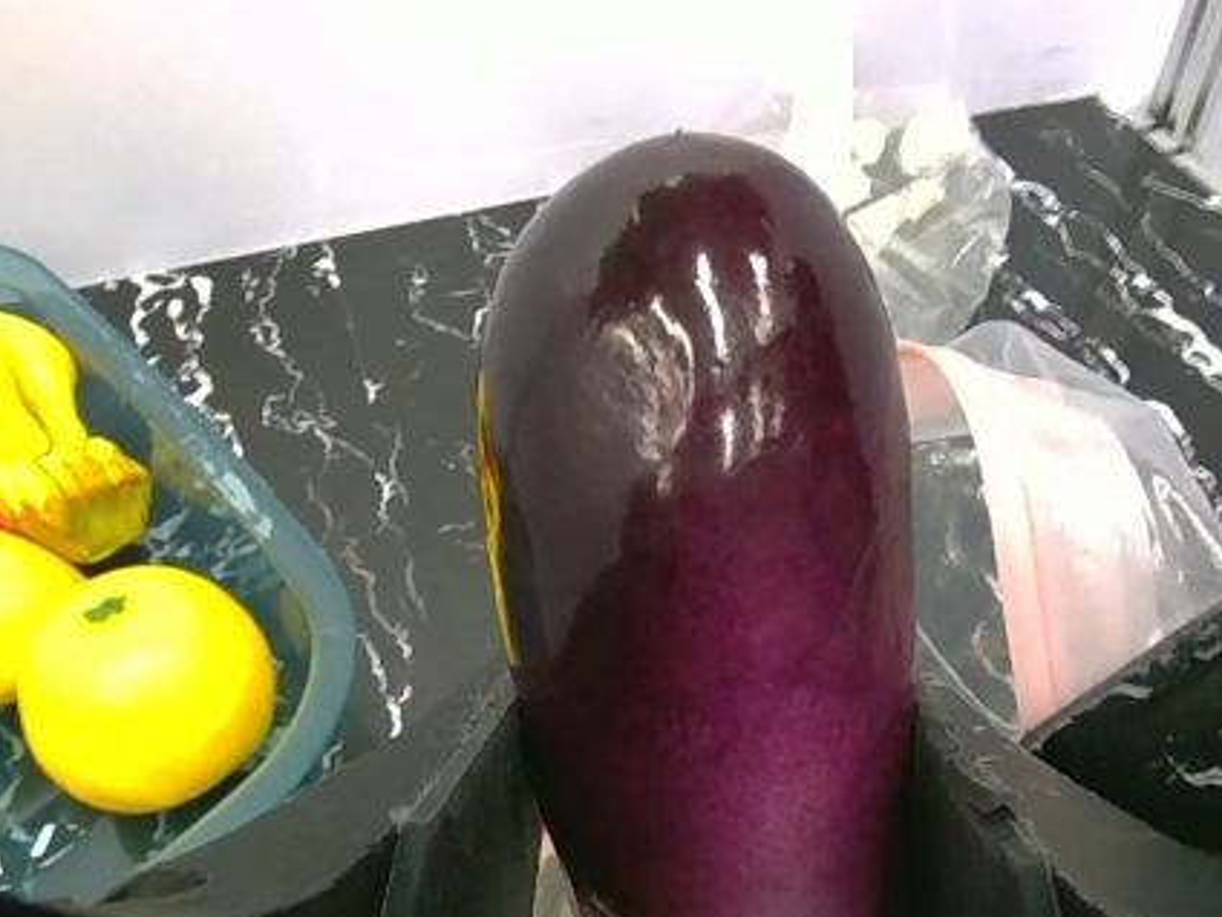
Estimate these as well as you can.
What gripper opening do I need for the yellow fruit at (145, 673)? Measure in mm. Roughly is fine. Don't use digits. seventy-seven millimetres
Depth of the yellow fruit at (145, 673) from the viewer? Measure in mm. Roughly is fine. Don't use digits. three hundred fifty-one millimetres
